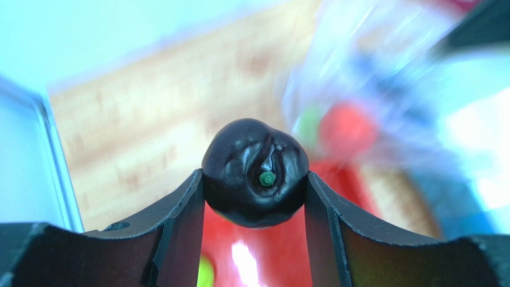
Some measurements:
Q: Euclidean distance, fingertips → the dark round fruit at pixel x=255, y=172?
A: 10 millimeters
